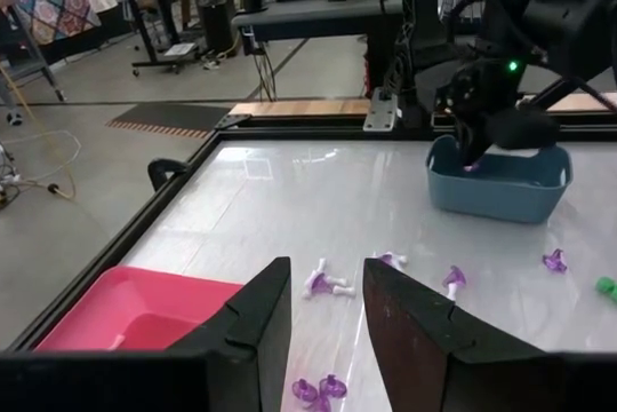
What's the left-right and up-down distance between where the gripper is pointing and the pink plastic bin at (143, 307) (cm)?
Left: 17.8 cm, down: 18.5 cm.
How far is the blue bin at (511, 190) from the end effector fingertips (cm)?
37.9 cm.
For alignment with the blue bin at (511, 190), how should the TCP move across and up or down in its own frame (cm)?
Right: 22.9 cm, down: 6.4 cm.
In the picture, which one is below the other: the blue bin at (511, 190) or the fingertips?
The fingertips.
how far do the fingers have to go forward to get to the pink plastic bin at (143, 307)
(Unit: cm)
24.9 cm.
